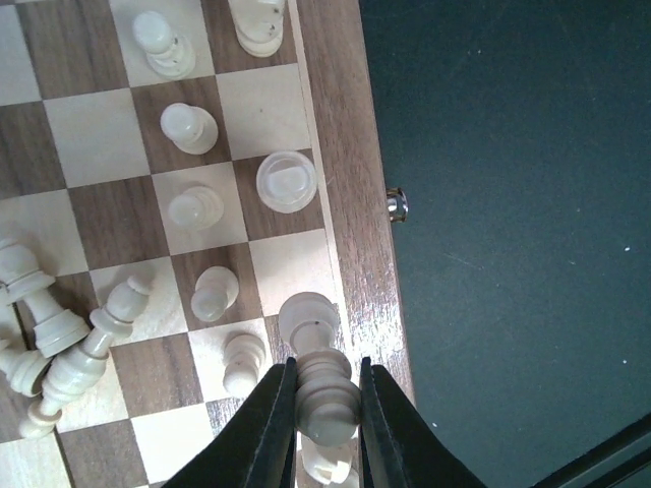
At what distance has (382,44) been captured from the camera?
0.17m

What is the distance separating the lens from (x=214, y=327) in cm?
15.6

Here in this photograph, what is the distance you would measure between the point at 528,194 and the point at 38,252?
0.21m

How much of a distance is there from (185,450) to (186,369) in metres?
0.04

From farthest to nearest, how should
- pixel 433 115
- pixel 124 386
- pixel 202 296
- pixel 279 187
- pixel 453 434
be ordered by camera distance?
1. pixel 453 434
2. pixel 433 115
3. pixel 124 386
4. pixel 202 296
5. pixel 279 187

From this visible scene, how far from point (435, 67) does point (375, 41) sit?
0.094 ft

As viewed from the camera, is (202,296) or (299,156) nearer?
(299,156)

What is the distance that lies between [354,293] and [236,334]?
50 millimetres

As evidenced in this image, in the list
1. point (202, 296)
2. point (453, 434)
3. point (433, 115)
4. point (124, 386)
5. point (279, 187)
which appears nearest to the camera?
point (279, 187)

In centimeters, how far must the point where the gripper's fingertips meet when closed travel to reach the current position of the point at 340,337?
6.8

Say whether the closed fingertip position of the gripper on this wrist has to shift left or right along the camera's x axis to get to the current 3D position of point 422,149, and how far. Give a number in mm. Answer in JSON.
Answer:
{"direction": "right", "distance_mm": 42}

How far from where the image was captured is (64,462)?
6.20 inches

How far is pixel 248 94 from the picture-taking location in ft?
0.47

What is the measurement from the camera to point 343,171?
0.499 feet

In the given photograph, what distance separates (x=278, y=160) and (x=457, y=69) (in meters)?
0.11

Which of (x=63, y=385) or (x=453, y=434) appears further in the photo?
(x=453, y=434)

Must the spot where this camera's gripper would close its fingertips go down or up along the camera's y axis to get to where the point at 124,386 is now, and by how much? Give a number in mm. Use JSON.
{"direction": "down", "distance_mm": 22}

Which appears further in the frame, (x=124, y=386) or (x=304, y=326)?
(x=124, y=386)

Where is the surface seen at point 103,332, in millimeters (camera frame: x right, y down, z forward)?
(-78, 30, 139)

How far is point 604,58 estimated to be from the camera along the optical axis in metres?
0.18

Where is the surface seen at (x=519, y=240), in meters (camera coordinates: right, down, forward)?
(0.092, -0.003, 0.191)

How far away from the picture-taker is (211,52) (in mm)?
140

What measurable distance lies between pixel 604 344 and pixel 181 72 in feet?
0.77

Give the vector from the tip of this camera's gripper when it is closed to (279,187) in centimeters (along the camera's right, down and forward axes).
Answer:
(-1.2, -4.7, 0.2)

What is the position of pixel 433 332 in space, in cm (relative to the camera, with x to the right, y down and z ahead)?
(5.2, 4.2, 19.4)

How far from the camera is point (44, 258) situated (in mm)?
144

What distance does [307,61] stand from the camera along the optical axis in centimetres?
14.4
